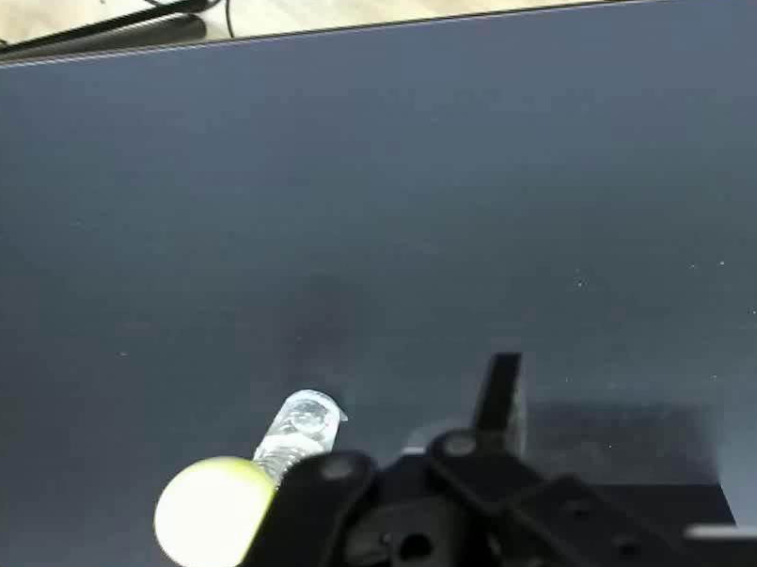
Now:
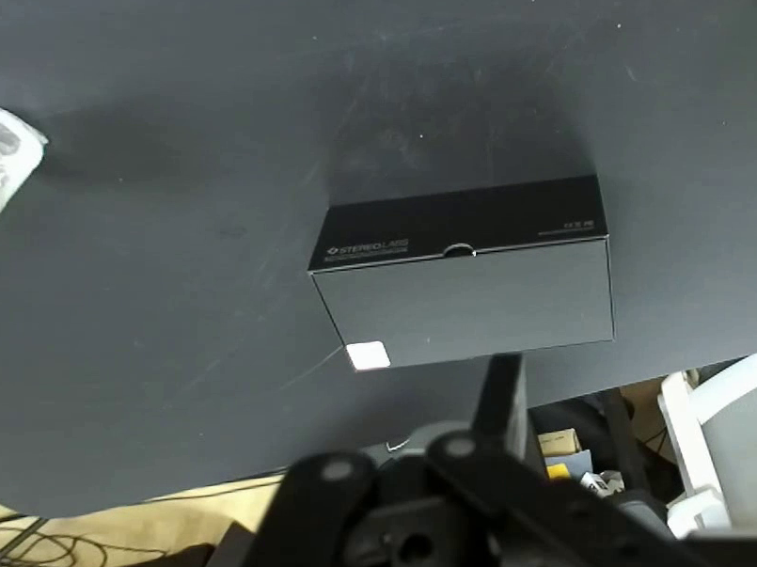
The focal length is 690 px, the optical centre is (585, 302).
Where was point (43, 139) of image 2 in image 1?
[344, 417]
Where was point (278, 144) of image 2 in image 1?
hidden
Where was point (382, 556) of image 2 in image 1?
on the gripper
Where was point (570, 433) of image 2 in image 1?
out of view
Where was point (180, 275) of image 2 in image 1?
hidden
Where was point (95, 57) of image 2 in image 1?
[410, 372]
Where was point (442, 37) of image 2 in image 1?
[645, 388]
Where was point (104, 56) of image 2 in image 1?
[416, 372]
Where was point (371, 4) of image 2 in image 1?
[608, 365]
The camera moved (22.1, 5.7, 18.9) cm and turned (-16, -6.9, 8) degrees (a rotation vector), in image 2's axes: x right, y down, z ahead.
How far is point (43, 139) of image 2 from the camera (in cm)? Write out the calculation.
Same point in image 1: (344, 417)
Lens distortion: small
Without the rotation = (344, 417) rotated by (16, 6.9, -8) degrees = (441, 248)
Parallax in x = 441 − 43 = 398 px
Pixels from centre = 441 − 585 = -144 px
Depth = (focal length × move right − pixels from centre × move ahead) / parallax = (690 × 22.1 − (-144) × 18.9) / 398 = (15249 − (-2721.6)) / 398 = 17970.6 / 398 = 45.2 cm
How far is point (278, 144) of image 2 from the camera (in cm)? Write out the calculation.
Same point in image 1: hidden, so can't triangulate
Depth by eye ≈ 47.4 cm
